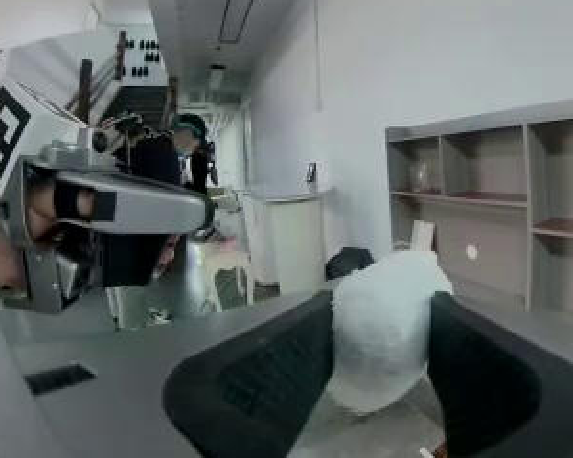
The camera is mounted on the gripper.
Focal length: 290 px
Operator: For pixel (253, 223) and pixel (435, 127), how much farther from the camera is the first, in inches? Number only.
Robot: 52.4
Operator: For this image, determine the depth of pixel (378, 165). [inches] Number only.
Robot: 55.6
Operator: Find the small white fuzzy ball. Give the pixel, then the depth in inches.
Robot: (384, 330), 3.9 in
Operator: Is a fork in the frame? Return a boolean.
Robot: False
